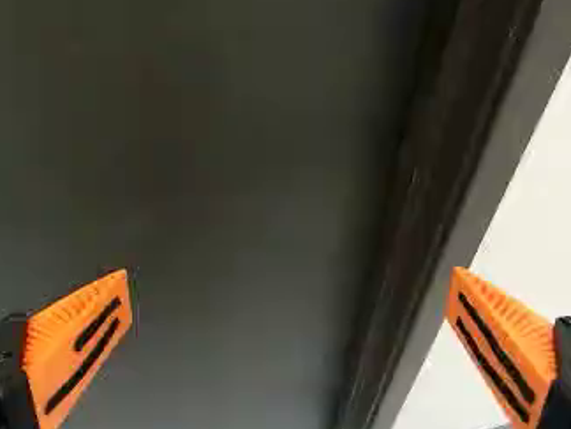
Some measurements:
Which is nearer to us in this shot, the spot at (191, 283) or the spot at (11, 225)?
The spot at (11, 225).
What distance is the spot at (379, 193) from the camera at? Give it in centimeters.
43.5 cm.
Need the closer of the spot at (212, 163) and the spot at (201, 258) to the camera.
The spot at (212, 163).
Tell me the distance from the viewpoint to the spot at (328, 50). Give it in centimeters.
31.3 cm.
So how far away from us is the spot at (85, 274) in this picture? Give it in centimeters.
41.6 cm.
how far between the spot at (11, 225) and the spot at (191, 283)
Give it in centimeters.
18.1 cm.
